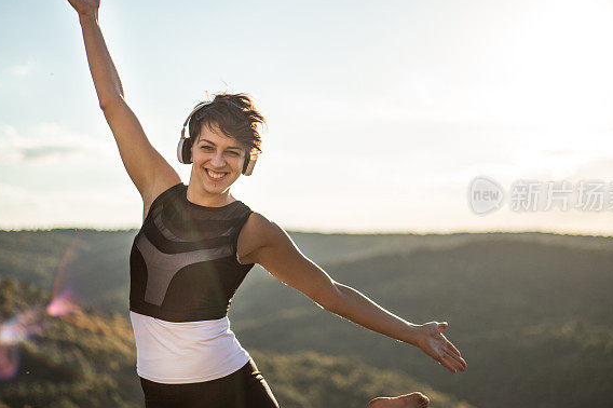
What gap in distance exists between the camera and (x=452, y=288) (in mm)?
59684

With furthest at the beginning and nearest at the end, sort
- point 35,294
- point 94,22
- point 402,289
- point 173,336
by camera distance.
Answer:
1. point 402,289
2. point 35,294
3. point 94,22
4. point 173,336

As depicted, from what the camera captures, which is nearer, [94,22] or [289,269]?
[289,269]

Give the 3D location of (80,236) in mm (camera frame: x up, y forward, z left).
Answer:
(-3770, 64613, 25863)

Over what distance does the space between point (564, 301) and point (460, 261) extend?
14785mm

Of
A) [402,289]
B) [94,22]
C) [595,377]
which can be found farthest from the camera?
[402,289]

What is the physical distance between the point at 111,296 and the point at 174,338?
59219mm

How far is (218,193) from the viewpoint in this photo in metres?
2.83

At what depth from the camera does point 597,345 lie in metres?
42.3

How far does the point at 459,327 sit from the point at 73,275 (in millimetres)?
39182

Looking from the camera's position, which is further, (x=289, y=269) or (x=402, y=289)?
(x=402, y=289)

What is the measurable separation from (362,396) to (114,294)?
116 feet

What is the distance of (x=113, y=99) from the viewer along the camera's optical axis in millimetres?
3079

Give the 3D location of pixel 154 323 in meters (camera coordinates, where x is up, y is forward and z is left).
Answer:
(-0.56, 2.67, 0.71)

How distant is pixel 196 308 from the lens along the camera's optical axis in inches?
104

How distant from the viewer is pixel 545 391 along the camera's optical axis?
39.2 meters

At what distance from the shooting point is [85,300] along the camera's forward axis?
56.0m

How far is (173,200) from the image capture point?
288cm

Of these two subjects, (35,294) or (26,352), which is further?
(35,294)

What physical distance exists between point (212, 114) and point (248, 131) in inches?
7.9

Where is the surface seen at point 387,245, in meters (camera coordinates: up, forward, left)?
(-5.75, 80.37, -11.23)

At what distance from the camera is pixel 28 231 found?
4771 cm

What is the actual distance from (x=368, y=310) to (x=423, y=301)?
58492mm
